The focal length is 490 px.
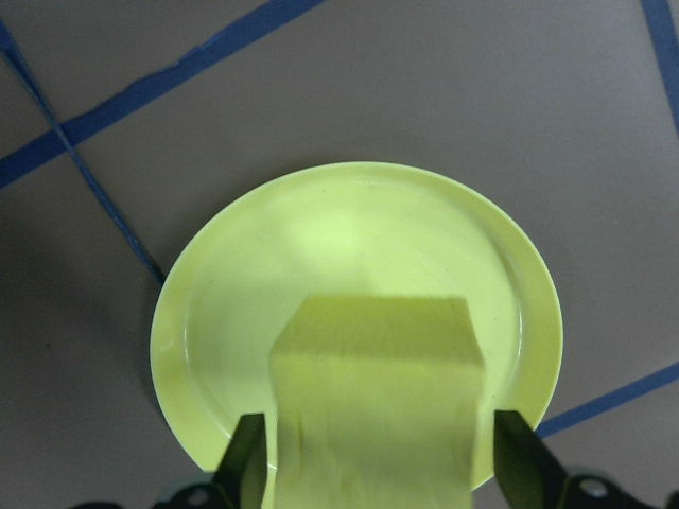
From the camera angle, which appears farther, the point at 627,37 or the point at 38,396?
the point at 38,396

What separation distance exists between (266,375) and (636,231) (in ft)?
0.625

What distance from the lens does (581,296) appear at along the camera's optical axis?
242mm

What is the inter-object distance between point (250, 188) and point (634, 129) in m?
0.172

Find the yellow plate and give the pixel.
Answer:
[211,318]

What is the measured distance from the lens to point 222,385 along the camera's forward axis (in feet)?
0.796

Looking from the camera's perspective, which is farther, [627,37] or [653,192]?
[653,192]

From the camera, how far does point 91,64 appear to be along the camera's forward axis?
20.2 cm

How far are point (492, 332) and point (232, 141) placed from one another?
0.152 metres

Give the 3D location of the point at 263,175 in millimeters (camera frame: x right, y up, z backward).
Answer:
(-36, 35, -218)

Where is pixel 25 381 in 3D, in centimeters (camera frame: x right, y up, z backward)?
(-16.1, -6.5, -24.7)

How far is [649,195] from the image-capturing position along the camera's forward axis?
22.7 centimetres

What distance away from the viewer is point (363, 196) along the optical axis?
21.6 cm

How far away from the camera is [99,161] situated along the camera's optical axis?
212 mm

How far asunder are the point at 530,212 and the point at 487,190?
24 mm

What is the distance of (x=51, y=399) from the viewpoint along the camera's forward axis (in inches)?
9.88

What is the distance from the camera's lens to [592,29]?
0.666 ft

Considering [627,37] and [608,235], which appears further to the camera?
[608,235]
